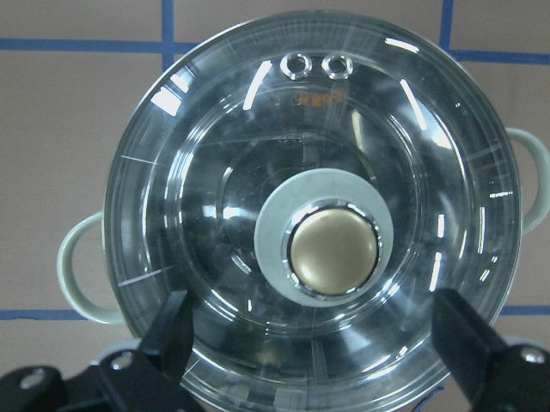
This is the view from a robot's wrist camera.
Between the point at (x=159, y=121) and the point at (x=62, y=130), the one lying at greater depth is the point at (x=62, y=130).
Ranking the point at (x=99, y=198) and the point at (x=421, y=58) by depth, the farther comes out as the point at (x=99, y=198).
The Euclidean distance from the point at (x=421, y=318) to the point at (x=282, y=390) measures 4 inches.
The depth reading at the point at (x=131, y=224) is 9 inches.
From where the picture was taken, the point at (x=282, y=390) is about 10 inches away.
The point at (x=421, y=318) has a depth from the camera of 10 inches.
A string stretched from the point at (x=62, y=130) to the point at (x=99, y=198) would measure 3 inches.
